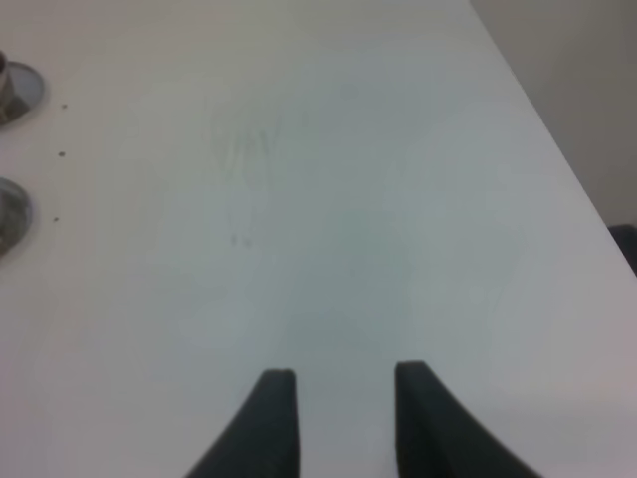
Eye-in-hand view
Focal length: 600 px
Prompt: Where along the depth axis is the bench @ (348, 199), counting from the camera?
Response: It's about 50.9 cm away.

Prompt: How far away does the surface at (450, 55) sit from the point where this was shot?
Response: 64.3 cm from the camera.

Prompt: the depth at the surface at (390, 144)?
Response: Close to 55.3 cm.

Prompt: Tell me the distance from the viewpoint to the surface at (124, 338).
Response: Depth: 41.8 cm.

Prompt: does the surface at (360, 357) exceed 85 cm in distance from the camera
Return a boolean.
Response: false

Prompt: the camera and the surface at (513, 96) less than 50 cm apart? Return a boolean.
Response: false

